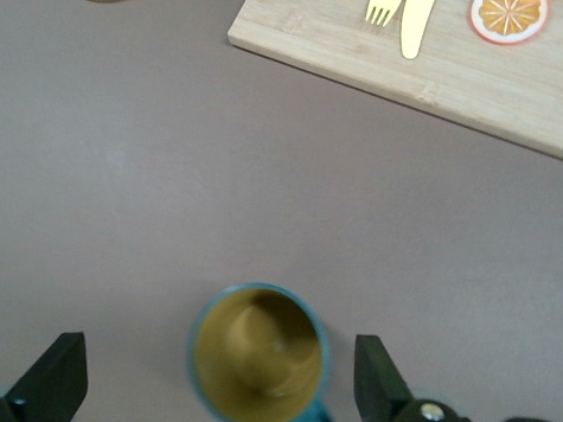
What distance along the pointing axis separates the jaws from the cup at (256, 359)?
Something like 17.4 centimeters.
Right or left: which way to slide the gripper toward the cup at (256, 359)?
Looks like right.
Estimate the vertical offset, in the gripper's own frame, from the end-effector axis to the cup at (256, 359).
It's 8.3 centimeters down.
